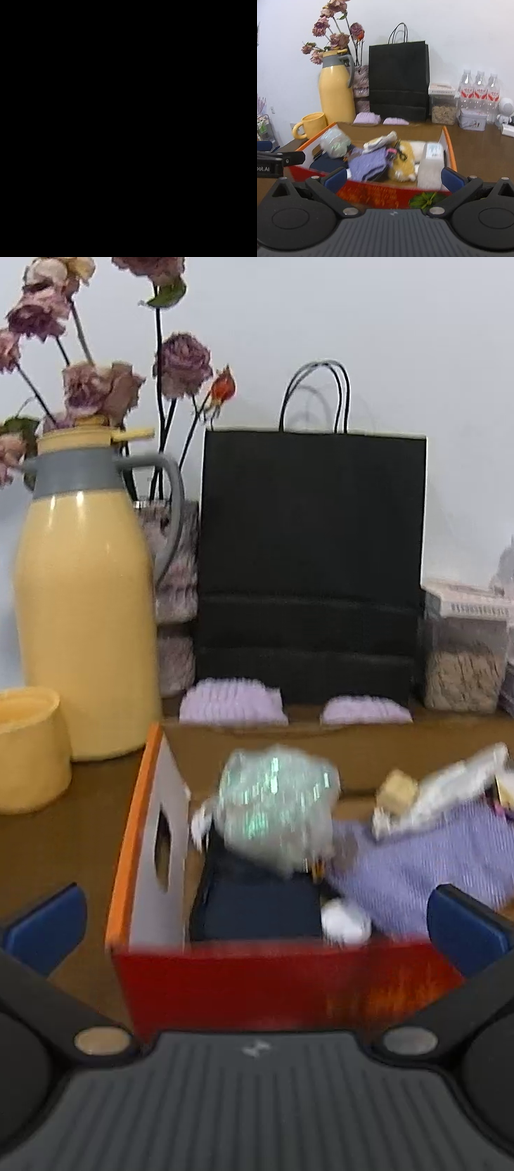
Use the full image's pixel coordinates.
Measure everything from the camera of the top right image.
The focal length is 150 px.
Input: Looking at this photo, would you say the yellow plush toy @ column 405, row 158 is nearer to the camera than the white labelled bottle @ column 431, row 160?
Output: No
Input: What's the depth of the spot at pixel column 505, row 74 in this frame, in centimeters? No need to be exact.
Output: Close to 46 centimeters.
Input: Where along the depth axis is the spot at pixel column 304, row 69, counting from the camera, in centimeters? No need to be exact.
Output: The spot at pixel column 304, row 69 sits about 90 centimeters away.
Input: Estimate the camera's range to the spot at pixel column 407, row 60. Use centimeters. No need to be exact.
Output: 52 centimeters or so.
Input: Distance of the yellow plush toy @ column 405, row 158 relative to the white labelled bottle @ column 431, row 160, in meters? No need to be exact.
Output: I get 0.06 meters.
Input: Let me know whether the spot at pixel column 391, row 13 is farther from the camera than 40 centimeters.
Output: Yes
